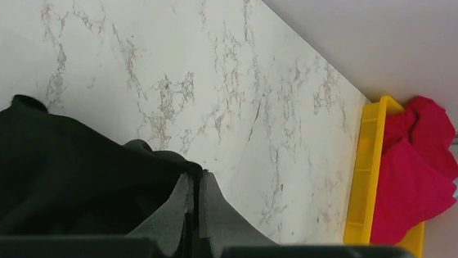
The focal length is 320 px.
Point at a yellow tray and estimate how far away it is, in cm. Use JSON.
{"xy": [361, 213], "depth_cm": 69.7}
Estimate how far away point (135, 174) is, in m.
0.350
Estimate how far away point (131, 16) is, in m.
0.478
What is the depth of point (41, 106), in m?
0.400
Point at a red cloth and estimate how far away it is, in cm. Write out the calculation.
Pixel: (419, 168)
Opposite edges: (412, 227), (428, 98)
Span in pixels = sqrt((428 - 412)^2 + (227 - 98)^2) = 130 px
True span: about 31.2 cm
Depth = focal length * true span / span in pixels = 320 * 31.2 / 130 = 76.8 cm
